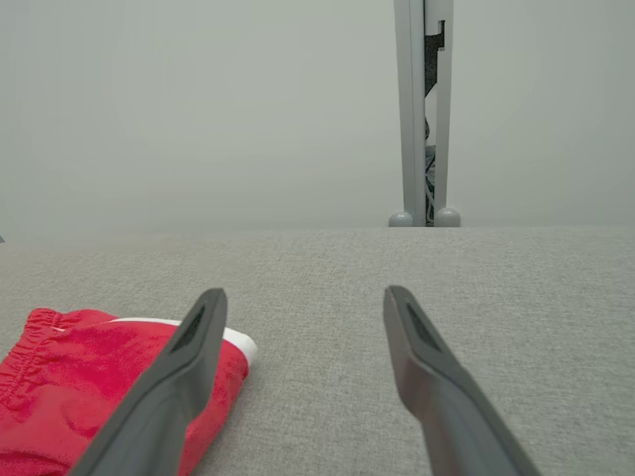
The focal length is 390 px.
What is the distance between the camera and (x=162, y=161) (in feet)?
2.26

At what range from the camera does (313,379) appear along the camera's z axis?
20.8 cm

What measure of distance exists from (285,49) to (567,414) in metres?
0.54

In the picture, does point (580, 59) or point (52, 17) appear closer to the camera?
point (580, 59)

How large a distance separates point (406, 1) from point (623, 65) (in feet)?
0.89

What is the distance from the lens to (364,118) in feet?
1.91

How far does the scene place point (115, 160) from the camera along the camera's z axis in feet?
2.32

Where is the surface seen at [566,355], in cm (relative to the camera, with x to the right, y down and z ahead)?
(12.9, 6.1, 20.3)

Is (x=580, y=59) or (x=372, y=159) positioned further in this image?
(x=372, y=159)

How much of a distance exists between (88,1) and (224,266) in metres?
0.52

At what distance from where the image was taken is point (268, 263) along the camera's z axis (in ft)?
1.07

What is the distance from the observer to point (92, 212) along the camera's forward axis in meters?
0.78

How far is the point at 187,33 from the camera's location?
0.57m

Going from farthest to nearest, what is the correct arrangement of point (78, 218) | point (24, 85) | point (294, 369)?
point (78, 218) > point (24, 85) > point (294, 369)

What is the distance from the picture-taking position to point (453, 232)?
34.0 centimetres

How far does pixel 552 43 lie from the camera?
49.2 cm

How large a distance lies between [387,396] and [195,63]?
566 mm

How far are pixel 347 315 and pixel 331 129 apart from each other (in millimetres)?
408

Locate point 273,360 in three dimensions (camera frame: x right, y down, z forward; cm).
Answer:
(-2.6, 7.2, 22.4)

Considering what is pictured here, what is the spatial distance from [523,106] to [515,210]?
0.15 meters

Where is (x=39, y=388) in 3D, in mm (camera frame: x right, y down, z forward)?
(-141, 76, 184)

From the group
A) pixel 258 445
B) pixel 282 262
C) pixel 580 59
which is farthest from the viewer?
pixel 580 59

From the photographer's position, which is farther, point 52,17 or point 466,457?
point 52,17
